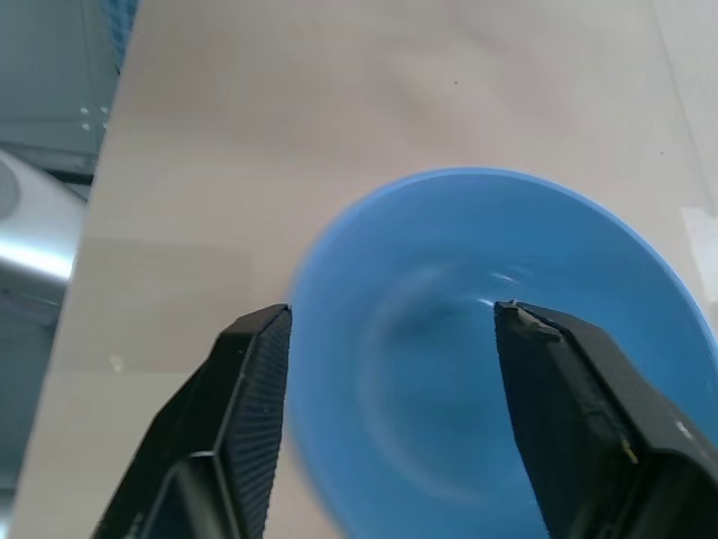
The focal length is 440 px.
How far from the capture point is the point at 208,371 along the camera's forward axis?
0.069m

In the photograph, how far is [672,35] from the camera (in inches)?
13.86

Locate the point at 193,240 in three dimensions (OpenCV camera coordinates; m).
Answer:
(-0.071, -0.013, 0.197)

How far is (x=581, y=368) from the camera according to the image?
0.219 ft

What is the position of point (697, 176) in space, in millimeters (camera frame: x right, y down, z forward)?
(241, -65, 307)

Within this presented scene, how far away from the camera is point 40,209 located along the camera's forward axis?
34.5cm

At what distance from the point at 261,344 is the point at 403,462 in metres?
0.102

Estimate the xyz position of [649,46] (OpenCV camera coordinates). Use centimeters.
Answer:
(22.9, -17.3, 33.9)

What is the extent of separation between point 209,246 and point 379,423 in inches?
4.19

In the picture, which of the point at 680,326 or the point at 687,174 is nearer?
the point at 680,326

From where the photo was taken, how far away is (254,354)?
0.234 ft

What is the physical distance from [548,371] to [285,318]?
0.166 ft

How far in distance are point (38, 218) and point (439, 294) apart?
32.7cm

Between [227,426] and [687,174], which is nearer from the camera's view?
[227,426]

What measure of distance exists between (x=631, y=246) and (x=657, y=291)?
1.9cm

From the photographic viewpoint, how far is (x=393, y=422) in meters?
0.161

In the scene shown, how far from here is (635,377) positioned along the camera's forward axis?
0.207 feet

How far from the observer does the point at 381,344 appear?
0.564 ft

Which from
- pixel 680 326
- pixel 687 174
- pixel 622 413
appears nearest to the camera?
pixel 622 413

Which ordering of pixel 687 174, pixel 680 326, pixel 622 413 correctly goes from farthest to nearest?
pixel 687 174 > pixel 680 326 > pixel 622 413

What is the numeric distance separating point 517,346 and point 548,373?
15mm

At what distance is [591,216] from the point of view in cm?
16.7
